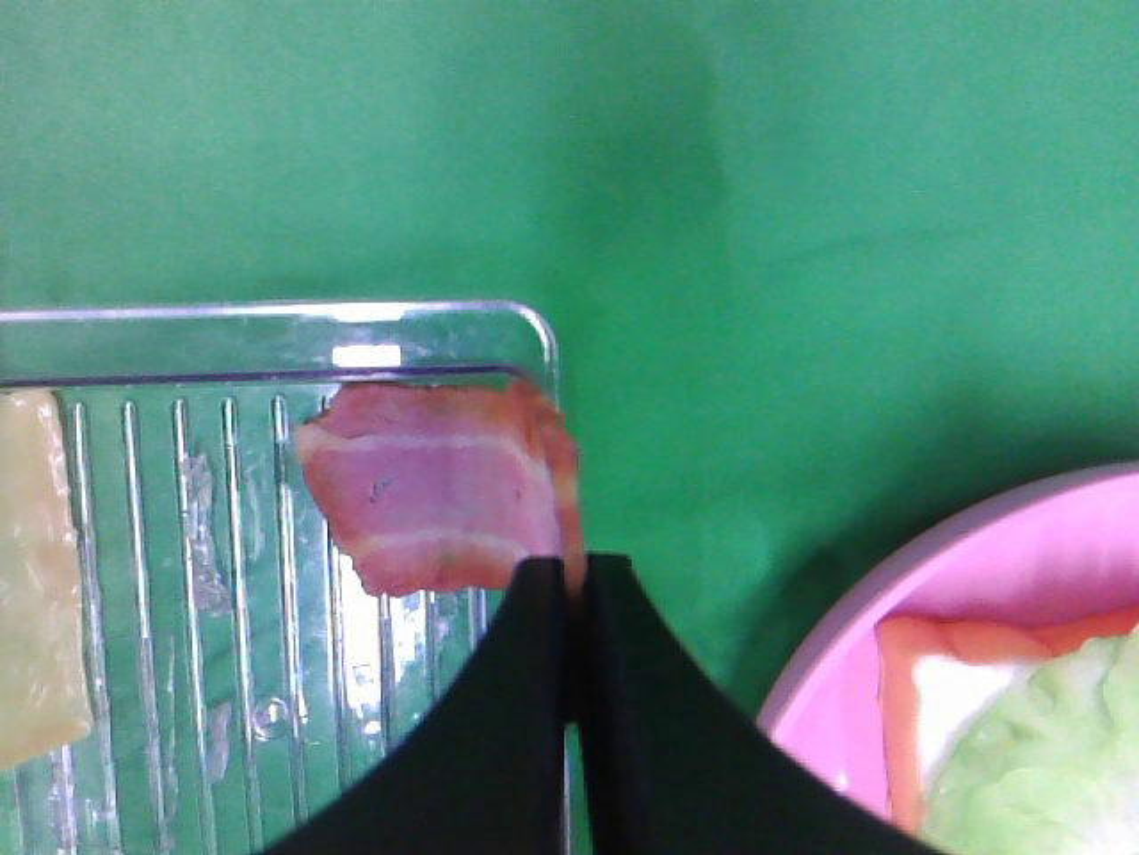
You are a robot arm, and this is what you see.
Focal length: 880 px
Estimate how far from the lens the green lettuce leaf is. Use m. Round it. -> approx. 0.20 m
